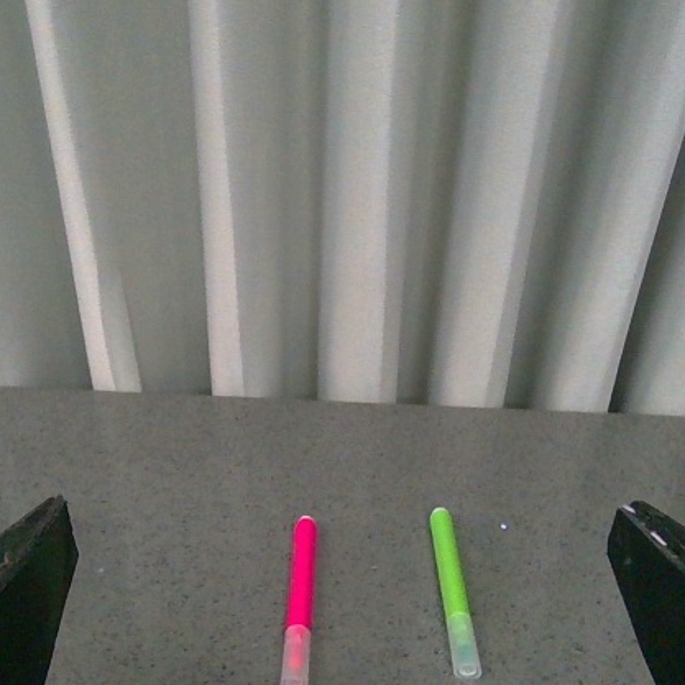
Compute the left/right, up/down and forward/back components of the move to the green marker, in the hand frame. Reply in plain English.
Should be 10.4 centimeters right, 25.9 centimeters down and 21.8 centimeters forward.
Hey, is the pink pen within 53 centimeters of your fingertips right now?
yes
